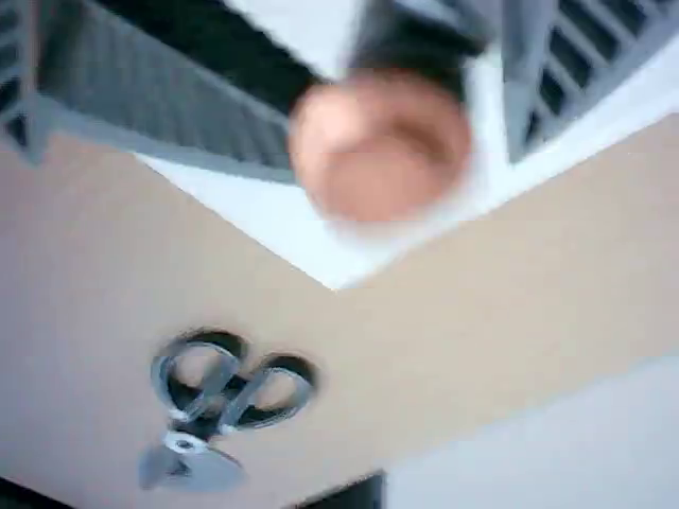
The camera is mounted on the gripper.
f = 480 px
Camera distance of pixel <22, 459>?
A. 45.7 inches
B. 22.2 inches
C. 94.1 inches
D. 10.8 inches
D

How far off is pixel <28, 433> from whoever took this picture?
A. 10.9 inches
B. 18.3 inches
A

